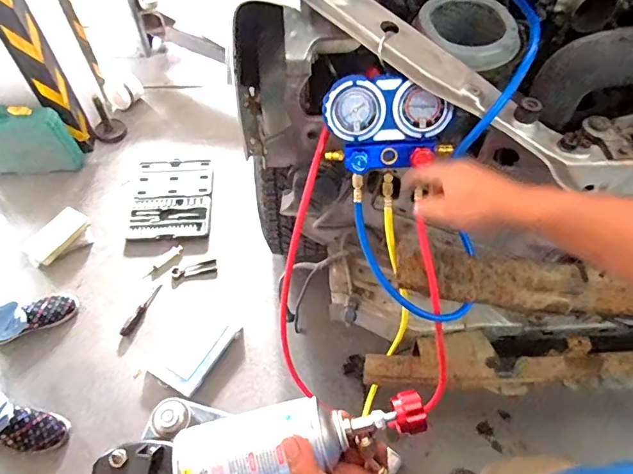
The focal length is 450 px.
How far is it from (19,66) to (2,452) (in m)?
1.244

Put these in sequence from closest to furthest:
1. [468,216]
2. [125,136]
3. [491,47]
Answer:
1. [468,216]
2. [491,47]
3. [125,136]

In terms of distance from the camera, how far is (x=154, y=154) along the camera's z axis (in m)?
1.904

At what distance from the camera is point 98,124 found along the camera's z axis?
195.0 cm

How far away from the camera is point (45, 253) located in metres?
1.604

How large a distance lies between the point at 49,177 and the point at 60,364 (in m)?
0.830

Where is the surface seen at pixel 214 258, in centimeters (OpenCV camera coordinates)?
(-36.4, 7.7, 162.5)

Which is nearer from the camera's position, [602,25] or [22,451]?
[602,25]

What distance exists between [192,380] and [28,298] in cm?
67.3

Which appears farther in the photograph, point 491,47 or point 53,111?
point 53,111

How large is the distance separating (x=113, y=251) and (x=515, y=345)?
1.383m

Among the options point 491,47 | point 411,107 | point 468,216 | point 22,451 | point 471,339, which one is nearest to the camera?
point 468,216

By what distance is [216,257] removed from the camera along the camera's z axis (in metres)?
1.625

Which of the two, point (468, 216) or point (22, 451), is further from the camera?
point (22, 451)

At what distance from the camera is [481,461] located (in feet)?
4.165

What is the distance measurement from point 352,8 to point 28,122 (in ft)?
5.220

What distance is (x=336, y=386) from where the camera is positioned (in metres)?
1.390

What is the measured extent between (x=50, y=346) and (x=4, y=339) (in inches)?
5.27

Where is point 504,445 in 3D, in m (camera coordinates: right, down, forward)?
(0.536, 0.594, 1.292)

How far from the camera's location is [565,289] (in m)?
0.683

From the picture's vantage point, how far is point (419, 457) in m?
1.260

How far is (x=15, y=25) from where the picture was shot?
4.858 ft

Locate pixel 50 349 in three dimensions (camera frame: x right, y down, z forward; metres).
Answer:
(-0.838, 0.354, 1.428)
